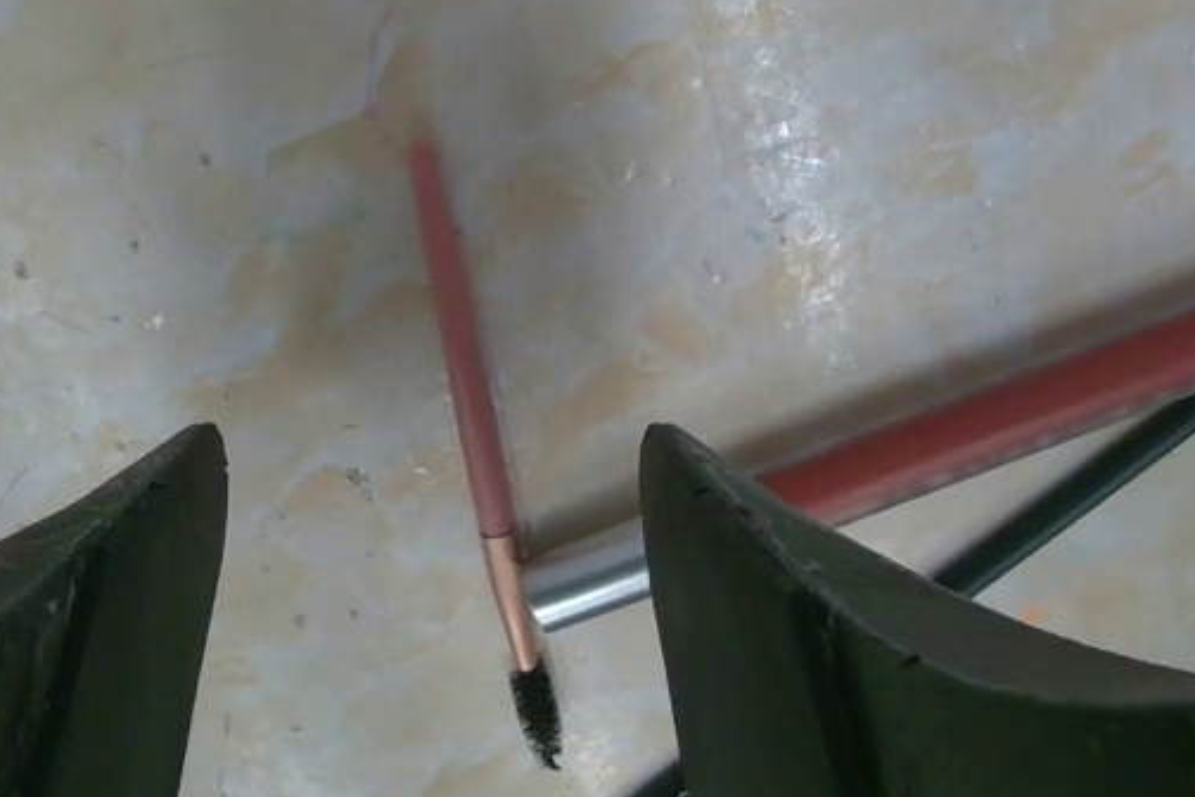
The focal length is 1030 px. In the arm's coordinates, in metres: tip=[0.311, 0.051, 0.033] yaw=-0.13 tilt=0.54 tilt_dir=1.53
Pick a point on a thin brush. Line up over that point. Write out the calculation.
Thin brush: at (477, 423)
Where the gripper would land: (441, 388)
Gap right in the picture ≈ 0.006 m
Gap up in the picture ≈ -0.006 m
Picture right, in the arm's axes = (cos(yaw), sin(yaw)) = (cos(-0.13), sin(-0.13)) = (0.992, -0.130)
Picture up, in the arm's axes = (-sin(yaw), cos(yaw)) = (0.130, 0.992)
Move = gap right × picture right + gap up × picture up = 0.006 × (0.992, -0.130) + (-0.006) × (0.130, 0.992) = (0.005, -0.007) m
New position = tip + move = (0.311, 0.051) + (0.005, -0.007) = (0.316, 0.044) m
Length of the move = √(0.005² + (-0.007)²) = 0.009 m
Lined up to begin with (within 0.02 m)? 0.009 < 0.02, so yes
